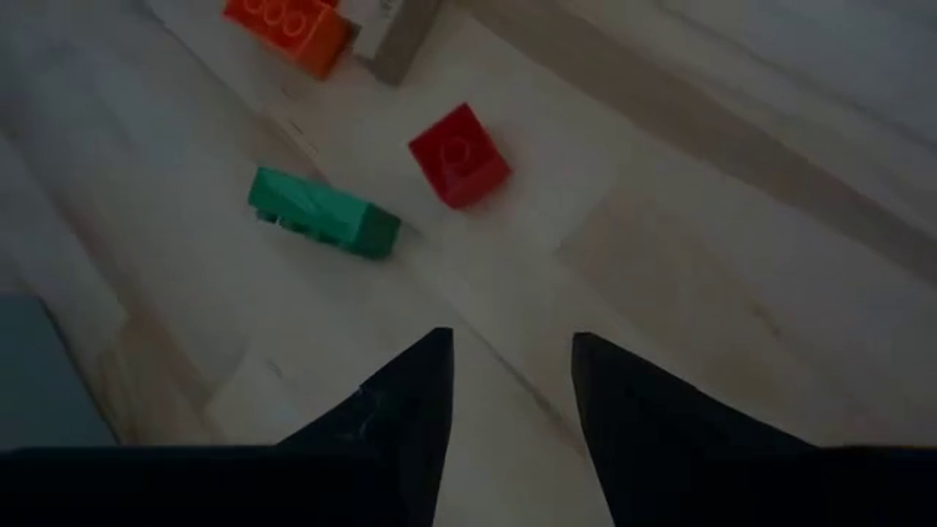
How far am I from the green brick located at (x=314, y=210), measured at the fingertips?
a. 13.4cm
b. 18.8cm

a

